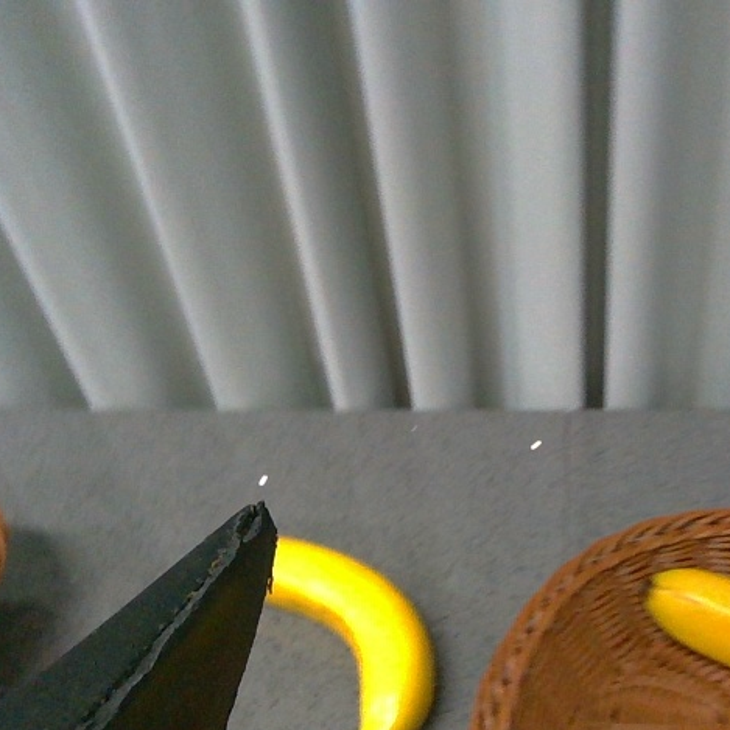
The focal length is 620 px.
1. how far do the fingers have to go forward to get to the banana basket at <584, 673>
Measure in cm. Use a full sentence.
Only counting the approach direction, the banana basket at <584, 673> is forward of the fingertip plane by 12.1 centimetres.
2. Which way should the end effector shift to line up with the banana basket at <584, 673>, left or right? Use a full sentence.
Measured against the claw, the banana basket at <584, 673> lies right.
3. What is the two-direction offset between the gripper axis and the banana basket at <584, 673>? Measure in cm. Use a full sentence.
Aligning the claw with the banana basket at <584, 673> in the gripper's frame takes 5.7 centimetres to the right and 21.5 centimetres down.
